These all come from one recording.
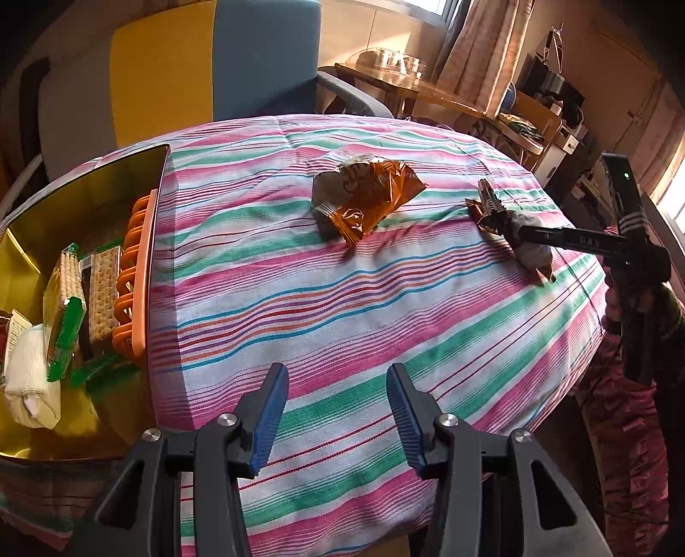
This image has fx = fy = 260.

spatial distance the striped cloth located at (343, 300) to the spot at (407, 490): 136 millimetres
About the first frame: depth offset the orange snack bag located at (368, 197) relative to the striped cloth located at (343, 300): 29 millimetres
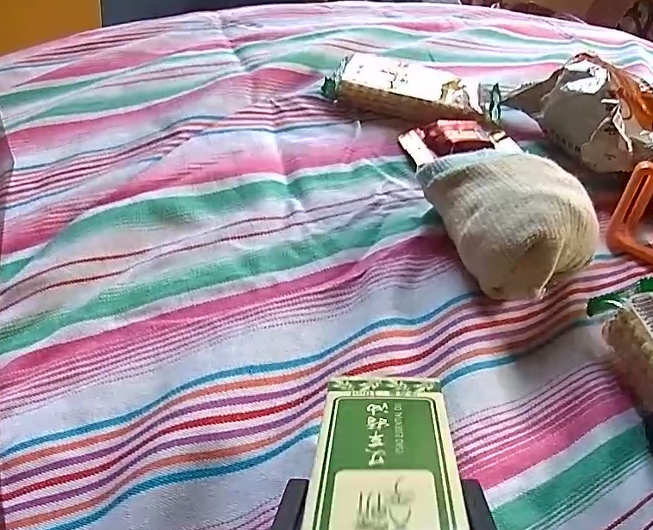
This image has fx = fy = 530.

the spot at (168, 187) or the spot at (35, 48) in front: the spot at (168, 187)
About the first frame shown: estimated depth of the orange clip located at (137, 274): 111 millimetres
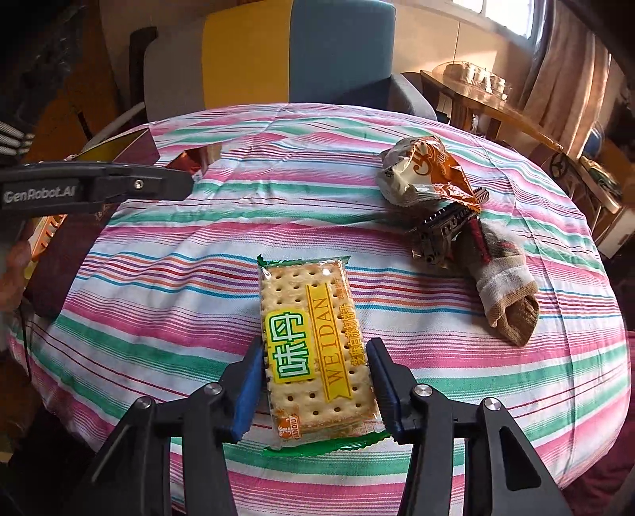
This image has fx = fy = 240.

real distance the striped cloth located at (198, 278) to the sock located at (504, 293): 215 millimetres
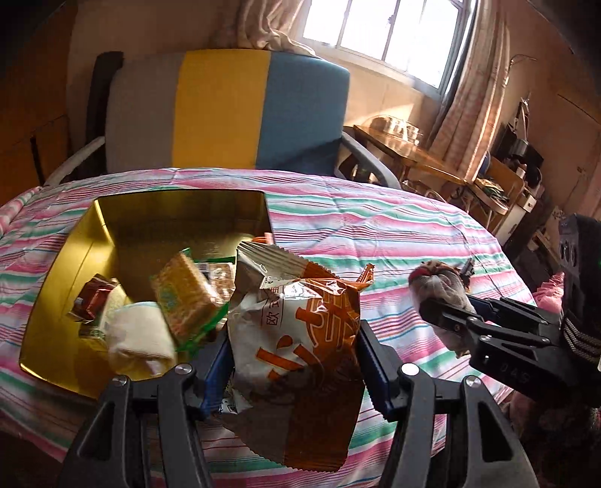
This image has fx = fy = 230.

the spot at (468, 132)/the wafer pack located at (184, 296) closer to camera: the wafer pack located at (184, 296)
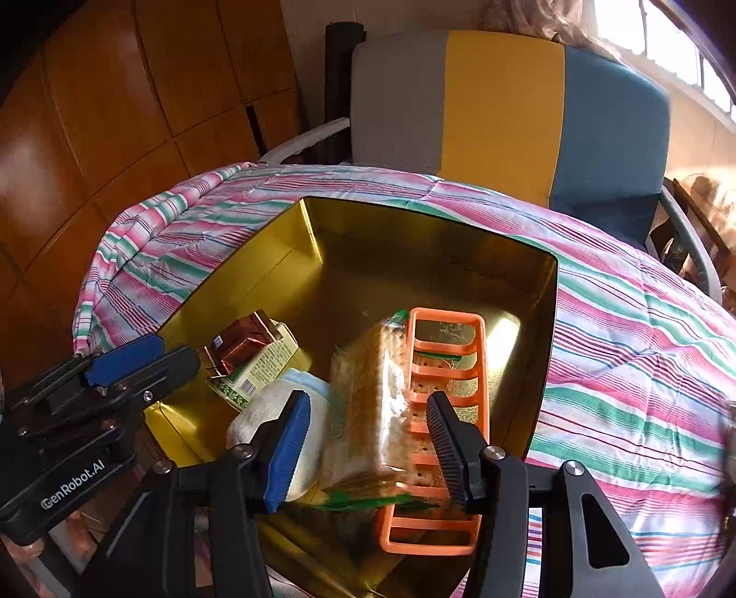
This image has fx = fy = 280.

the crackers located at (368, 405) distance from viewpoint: 133 millimetres
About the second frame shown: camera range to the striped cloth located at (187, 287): 200 millimetres
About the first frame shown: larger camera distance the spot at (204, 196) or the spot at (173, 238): the spot at (204, 196)
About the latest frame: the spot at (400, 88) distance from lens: 706 millimetres
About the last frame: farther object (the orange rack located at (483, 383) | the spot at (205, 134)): the spot at (205, 134)
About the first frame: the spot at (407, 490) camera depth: 123 millimetres
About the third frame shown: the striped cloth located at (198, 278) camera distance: 162 millimetres
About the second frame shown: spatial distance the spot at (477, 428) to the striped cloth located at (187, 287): 118 millimetres
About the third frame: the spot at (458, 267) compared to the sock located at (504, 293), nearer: the sock located at (504, 293)
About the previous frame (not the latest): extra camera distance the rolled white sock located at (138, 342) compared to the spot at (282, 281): 28 millimetres
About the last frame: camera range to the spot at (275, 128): 1111 millimetres
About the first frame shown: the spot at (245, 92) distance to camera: 647 millimetres
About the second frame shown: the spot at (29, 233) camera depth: 217 millimetres
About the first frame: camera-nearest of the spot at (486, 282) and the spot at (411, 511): the spot at (411, 511)
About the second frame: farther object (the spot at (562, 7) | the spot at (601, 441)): the spot at (562, 7)
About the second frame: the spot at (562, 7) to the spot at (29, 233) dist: 1265 millimetres
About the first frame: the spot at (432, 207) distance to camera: 282 millimetres
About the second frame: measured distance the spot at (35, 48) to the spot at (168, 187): 265 millimetres
